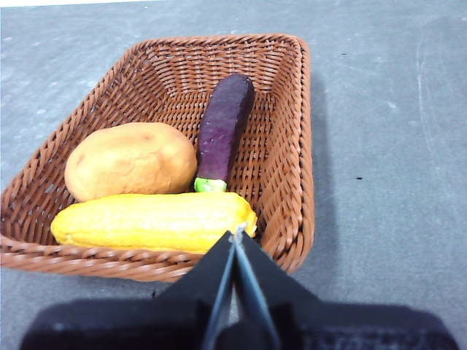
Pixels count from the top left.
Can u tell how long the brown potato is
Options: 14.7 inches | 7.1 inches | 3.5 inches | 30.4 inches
3.5 inches
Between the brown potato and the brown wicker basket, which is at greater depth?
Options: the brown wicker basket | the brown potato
the brown wicker basket
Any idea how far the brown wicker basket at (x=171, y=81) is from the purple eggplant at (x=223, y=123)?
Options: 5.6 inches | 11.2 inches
5.6 inches
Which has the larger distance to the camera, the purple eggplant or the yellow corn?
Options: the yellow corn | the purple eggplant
the purple eggplant
